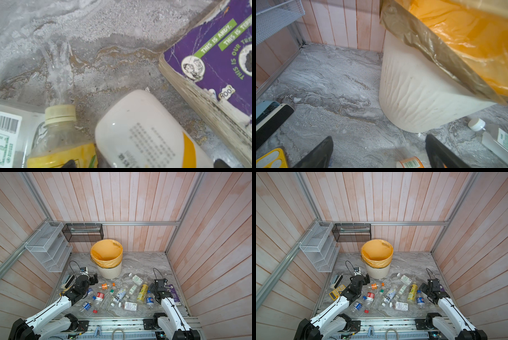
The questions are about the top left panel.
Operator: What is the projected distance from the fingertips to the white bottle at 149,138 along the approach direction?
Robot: 0.4 inches
